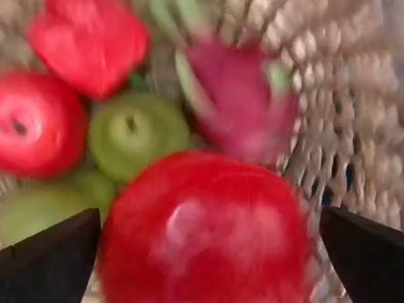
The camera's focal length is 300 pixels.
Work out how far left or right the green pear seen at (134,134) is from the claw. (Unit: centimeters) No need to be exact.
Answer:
4 cm left or so.
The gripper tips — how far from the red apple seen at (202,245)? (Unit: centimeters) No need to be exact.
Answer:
Looks like 2 cm.
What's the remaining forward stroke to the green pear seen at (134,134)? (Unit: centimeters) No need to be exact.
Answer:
Roughly 10 cm.
